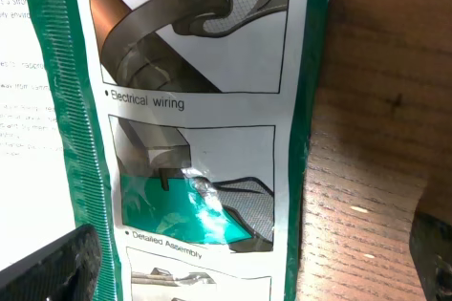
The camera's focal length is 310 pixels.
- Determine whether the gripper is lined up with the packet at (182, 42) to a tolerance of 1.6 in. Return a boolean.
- false
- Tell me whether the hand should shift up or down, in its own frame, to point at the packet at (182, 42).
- up
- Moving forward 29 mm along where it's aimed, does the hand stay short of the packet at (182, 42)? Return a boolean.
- false
